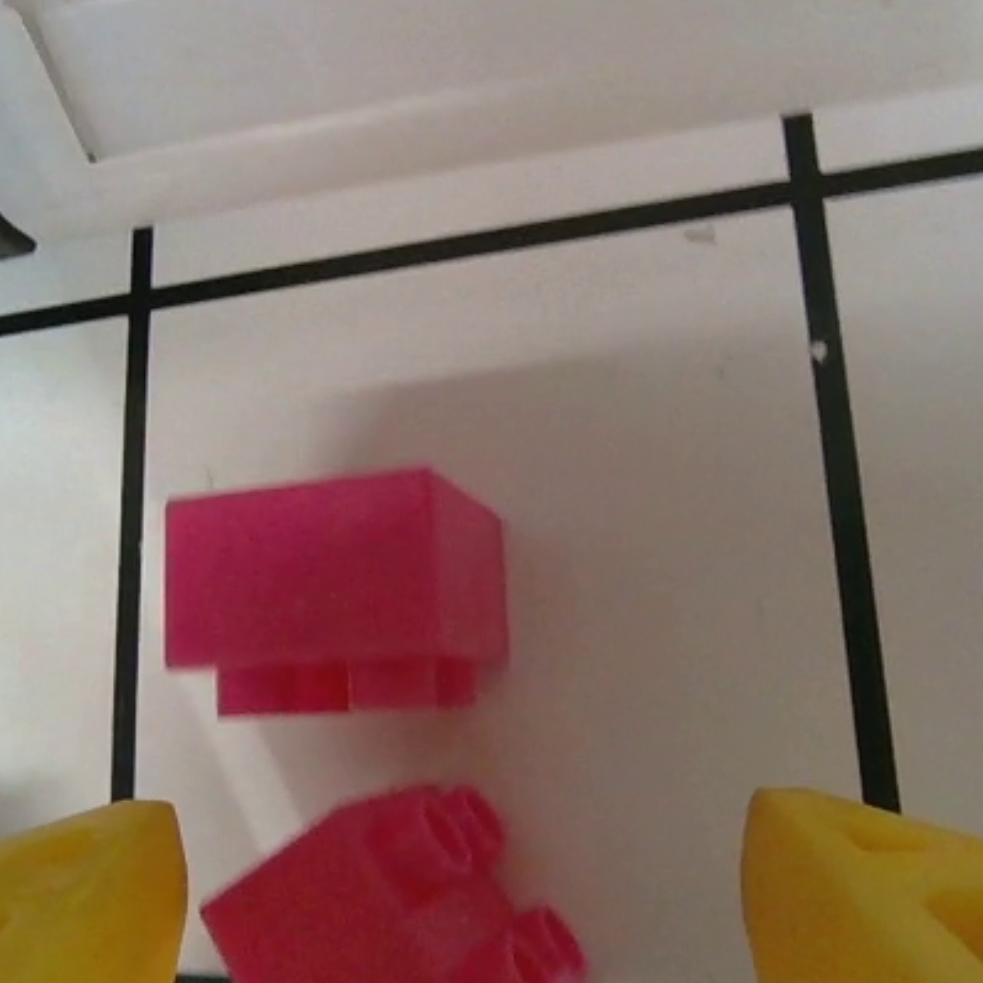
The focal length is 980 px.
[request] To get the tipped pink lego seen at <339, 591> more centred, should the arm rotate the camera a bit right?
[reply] no
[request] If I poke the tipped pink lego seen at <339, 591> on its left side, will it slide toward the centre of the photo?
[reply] yes
